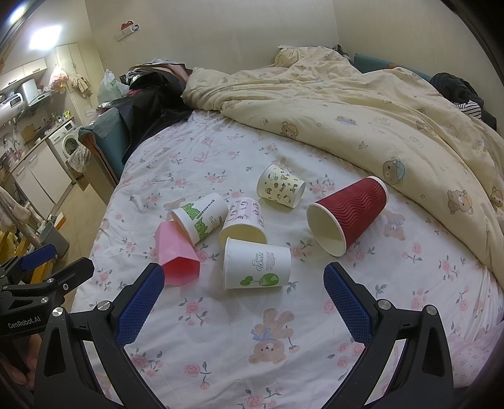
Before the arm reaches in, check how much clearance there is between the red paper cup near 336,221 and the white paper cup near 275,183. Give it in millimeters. 42
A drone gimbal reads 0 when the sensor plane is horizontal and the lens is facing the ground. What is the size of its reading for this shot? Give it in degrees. 45
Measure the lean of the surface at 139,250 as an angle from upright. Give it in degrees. 90
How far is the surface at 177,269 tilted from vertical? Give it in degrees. 3
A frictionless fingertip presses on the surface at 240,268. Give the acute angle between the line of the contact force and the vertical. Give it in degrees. 40
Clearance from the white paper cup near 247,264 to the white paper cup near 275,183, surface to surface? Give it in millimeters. 102
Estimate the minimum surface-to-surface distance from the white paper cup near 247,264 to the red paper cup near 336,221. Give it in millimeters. 61
